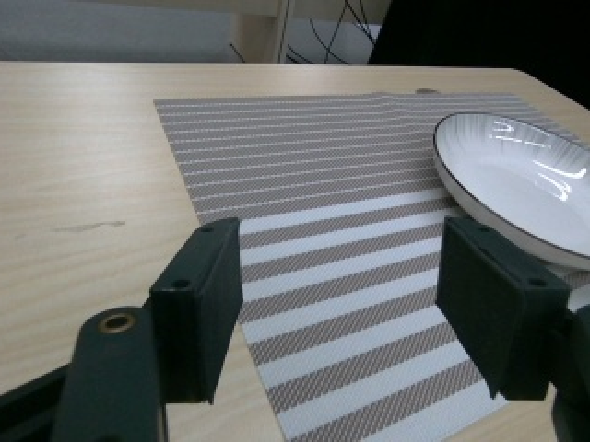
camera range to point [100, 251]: 0.214 metres
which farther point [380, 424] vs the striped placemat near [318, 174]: the striped placemat near [318, 174]
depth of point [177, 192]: 0.258 metres
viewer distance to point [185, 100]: 0.342 metres
